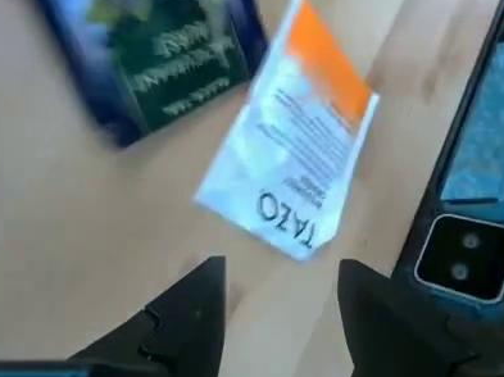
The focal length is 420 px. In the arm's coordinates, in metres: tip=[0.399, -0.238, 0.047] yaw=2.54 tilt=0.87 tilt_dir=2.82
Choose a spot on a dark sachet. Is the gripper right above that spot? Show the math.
Dark sachet: at (160, 35)
Spot straight below the gripper: (205, 258)
Error right in the image ≈ -0.018 m
Error up in the image ≈ 0.063 m
Image right, in the arm's axes = (cos(yaw), sin(yaw)) = (cos(2.54), sin(2.54)) = (-0.824, 0.566)
Image up, in the arm's axes = (-sin(yaw), cos(yaw)) = (-0.566, -0.824)
Move = error right × image right + error up × image up = -0.018 × (-0.824, 0.566) + 0.063 × (-0.566, -0.824) = (-0.021, -0.062) m
New position = tip + move = (0.399, -0.238) + (-0.021, -0.062) = (0.378, -0.300) m
Distance to move = √((-0.021)² + (-0.062)²) = 0.065 m
Lined up (within 0.02 m)? 0.065 ≥ 0.02, so no
